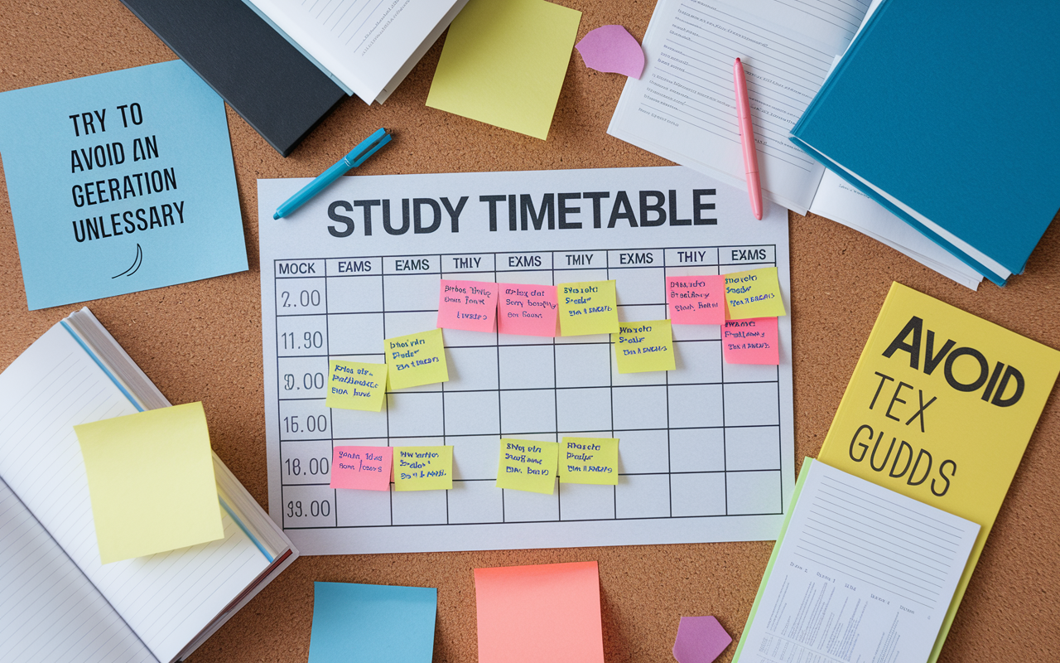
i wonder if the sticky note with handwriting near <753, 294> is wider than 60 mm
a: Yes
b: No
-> b: No
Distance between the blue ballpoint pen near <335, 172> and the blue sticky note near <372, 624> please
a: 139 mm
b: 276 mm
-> b: 276 mm
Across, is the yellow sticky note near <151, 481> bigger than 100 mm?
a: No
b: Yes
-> a: No
